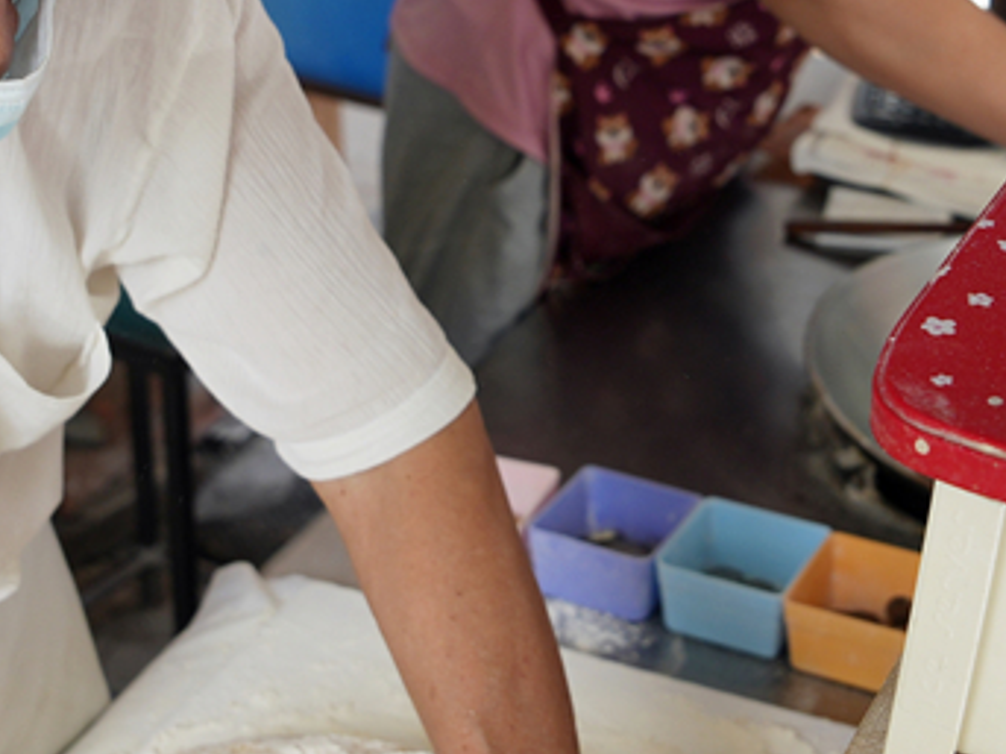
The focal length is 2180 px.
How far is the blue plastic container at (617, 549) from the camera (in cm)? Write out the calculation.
Edge pixels: (539, 586), (698, 497)
Actual span ≈ 13.4 cm
Span in the image = sqrt((698 - 539)^2 + (586 - 497)^2) = 182 px
Distance = focal length * actual span / span in the image = 2180 * 13.4 / 182 = 160.5 cm
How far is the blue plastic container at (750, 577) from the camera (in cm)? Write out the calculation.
Edge pixels: (666, 625), (830, 532)
Actual span ≈ 13.4 cm
Span in the image = sqrt((830 - 666)^2 + (625 - 532)^2) = 189 px
Distance = focal length * actual span / span in the image = 2180 * 13.4 / 189 = 154.6 cm
